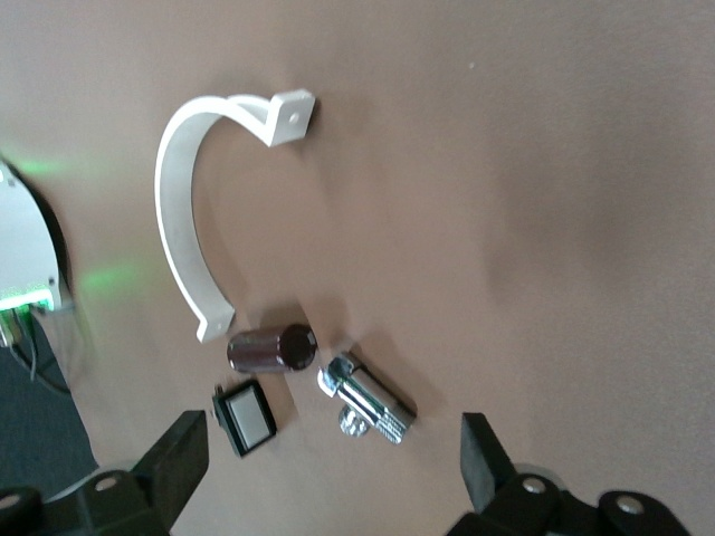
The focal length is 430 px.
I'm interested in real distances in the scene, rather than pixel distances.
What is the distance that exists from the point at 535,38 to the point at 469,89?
2.9 cm

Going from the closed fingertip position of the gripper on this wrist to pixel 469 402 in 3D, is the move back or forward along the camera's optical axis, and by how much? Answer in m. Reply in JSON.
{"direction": "forward", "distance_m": 0.058}

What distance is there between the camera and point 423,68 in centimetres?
18.3

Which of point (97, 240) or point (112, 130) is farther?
point (97, 240)

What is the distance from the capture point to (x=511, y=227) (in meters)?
0.18

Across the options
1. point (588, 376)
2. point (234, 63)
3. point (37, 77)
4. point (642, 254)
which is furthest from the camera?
point (37, 77)

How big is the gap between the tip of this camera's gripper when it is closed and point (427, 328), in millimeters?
82

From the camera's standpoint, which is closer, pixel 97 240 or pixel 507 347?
pixel 507 347

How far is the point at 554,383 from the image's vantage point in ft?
0.62

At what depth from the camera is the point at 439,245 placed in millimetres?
204

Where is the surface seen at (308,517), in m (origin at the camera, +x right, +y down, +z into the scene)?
(-0.043, 0.203, 0.356)

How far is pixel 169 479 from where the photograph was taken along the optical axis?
0.12 m

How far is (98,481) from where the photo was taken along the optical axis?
0.348ft

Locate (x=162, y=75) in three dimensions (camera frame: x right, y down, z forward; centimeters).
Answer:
(-13.6, -13.6, 29.5)

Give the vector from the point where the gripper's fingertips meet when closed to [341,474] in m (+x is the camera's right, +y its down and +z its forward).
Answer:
(-0.004, 0.082, 0.145)

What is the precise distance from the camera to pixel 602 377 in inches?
6.96

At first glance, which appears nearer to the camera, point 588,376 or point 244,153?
point 588,376

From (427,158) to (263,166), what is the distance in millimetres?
112

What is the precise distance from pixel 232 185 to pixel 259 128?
7.7 centimetres

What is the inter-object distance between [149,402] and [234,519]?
163mm

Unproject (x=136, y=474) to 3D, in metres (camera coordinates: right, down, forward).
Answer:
(-0.060, 0.054, 0.114)

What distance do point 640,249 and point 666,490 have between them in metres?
0.10

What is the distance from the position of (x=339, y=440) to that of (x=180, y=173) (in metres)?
0.22

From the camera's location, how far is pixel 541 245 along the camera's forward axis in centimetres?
17.6

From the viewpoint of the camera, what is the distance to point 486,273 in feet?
0.64

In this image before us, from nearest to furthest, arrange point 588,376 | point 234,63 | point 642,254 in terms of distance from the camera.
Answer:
point 642,254 → point 588,376 → point 234,63

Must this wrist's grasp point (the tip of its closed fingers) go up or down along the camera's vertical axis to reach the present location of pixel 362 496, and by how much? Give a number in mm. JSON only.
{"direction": "down", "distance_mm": 95}
